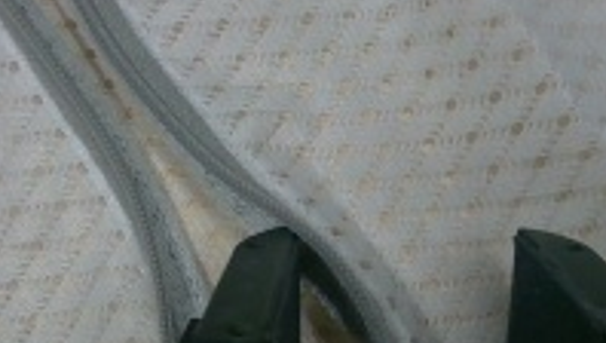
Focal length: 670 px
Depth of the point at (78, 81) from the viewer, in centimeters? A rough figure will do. 12 cm
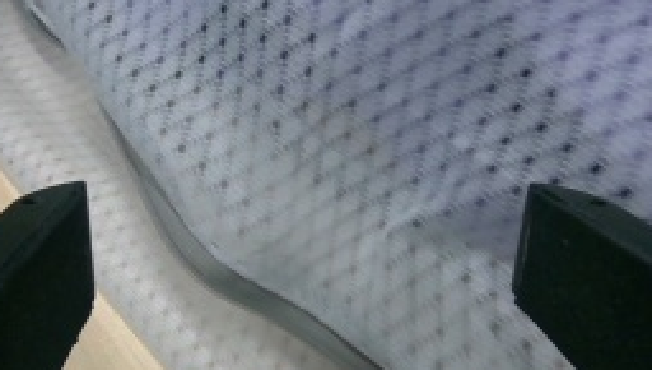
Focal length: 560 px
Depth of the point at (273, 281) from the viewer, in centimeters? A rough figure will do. 17 cm
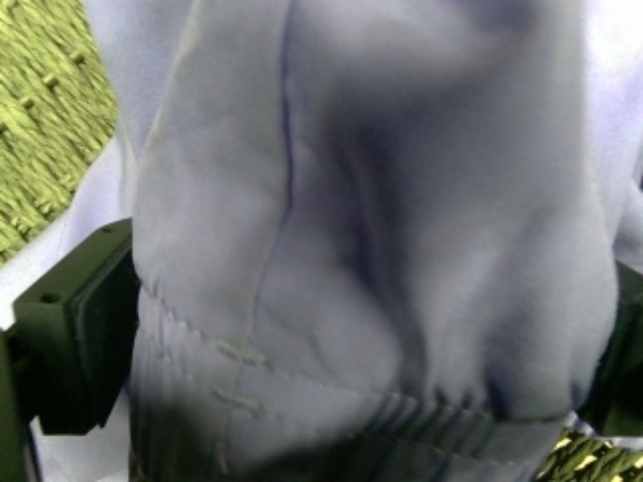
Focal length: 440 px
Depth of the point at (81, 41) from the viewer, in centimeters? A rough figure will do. 12 cm
